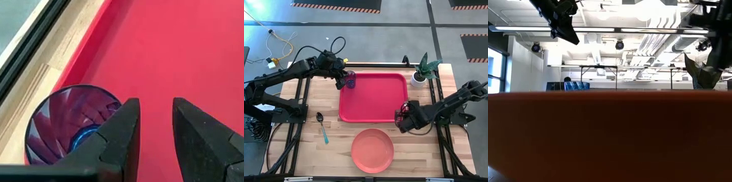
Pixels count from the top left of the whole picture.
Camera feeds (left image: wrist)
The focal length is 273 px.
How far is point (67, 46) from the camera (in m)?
0.401
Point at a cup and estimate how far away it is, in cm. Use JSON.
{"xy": [69, 123], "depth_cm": 25.8}
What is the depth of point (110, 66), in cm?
38.2
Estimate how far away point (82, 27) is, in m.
0.416
